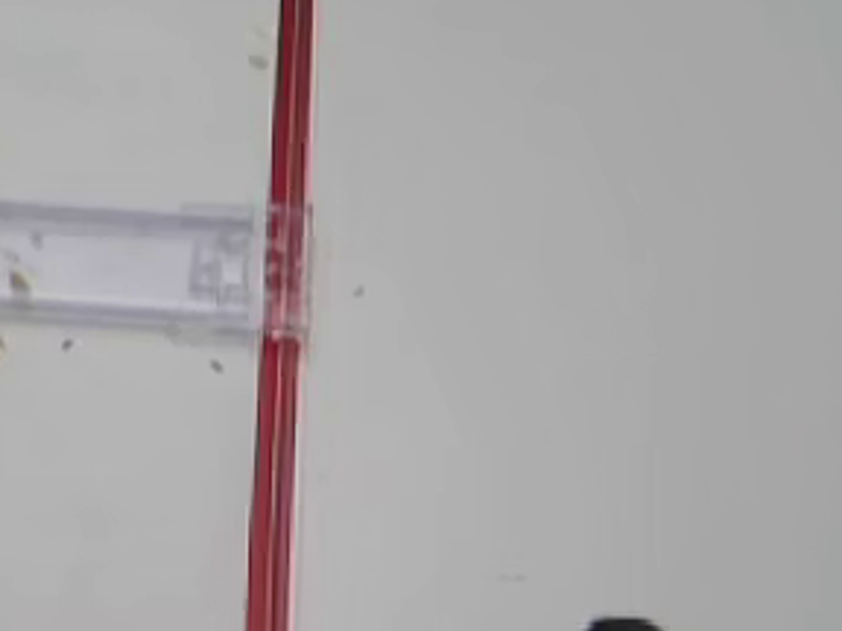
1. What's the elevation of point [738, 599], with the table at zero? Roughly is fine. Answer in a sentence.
Its height is 0 cm.
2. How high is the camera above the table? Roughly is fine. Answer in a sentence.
The camera is at 33 cm.
